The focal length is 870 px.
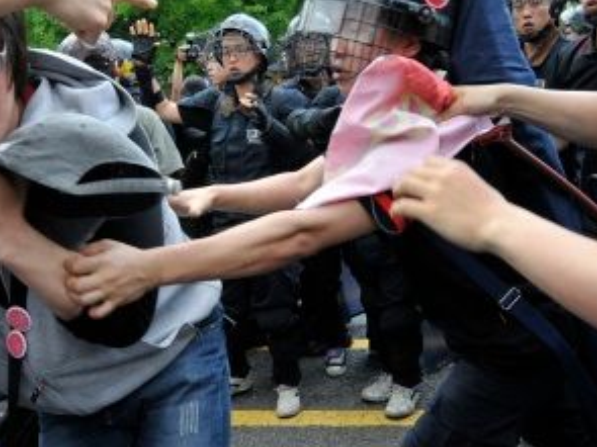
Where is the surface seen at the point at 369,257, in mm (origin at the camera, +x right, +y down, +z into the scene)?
(385, 188, 4785)

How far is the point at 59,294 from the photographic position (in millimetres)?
1664

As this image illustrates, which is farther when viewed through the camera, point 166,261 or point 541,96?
point 541,96

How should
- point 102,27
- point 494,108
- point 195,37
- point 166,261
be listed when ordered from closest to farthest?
point 102,27, point 166,261, point 494,108, point 195,37

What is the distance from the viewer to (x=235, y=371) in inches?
200

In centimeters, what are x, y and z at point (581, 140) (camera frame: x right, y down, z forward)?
(68, -20, 212)

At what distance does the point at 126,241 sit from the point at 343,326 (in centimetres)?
353

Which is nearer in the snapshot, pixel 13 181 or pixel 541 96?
pixel 13 181

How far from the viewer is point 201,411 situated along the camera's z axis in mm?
1998

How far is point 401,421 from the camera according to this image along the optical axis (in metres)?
4.26

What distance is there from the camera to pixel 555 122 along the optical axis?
2.11m

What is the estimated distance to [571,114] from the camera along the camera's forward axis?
2093mm

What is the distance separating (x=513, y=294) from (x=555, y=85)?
2.36 metres

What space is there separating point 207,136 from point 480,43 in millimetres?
3294

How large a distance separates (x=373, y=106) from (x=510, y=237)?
77cm

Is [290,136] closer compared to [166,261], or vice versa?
[166,261]

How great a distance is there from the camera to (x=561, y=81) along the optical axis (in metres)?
4.13

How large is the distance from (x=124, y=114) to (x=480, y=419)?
3.91 ft

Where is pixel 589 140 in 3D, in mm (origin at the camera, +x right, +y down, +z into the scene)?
(699, -199, 2123)

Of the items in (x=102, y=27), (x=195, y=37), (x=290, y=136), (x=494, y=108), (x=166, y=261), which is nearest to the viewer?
(x=102, y=27)

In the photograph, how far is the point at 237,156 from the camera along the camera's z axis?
508 centimetres

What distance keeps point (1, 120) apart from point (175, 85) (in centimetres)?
591

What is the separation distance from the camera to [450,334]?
232cm
